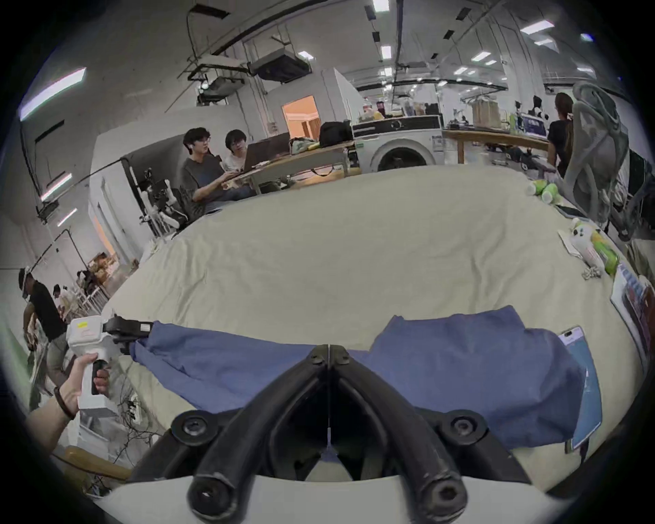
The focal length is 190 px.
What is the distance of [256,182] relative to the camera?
4.781 feet

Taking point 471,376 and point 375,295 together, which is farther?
point 375,295

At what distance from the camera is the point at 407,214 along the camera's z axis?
1.423 feet

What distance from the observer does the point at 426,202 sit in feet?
1.544

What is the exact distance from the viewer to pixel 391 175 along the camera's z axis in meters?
0.800

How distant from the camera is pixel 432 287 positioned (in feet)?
0.798

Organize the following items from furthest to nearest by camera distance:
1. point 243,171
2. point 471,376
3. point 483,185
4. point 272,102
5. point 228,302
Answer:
point 272,102 > point 243,171 > point 483,185 > point 228,302 > point 471,376

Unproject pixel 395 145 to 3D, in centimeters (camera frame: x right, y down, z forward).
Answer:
(43.9, -75.8, 106.3)

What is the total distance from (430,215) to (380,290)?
26.1 centimetres

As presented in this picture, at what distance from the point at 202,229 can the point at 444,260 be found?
3.407ft

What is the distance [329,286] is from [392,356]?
15.1 cm

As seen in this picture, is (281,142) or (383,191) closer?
(383,191)

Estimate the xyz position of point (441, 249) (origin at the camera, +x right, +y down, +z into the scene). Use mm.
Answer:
(199, -23, 301)

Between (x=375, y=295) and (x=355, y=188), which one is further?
(x=355, y=188)

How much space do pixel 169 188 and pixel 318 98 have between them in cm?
486.8

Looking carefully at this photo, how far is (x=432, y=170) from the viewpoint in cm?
76.4

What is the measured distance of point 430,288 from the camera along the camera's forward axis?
0.797 feet

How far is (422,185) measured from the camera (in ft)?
1.968

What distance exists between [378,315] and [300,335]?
10.5cm

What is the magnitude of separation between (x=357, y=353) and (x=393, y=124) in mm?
1310

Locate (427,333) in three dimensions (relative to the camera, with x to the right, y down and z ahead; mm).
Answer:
(115, 81, 194)

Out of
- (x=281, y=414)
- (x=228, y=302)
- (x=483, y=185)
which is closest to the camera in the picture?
(x=281, y=414)

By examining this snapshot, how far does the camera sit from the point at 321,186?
3.002 ft
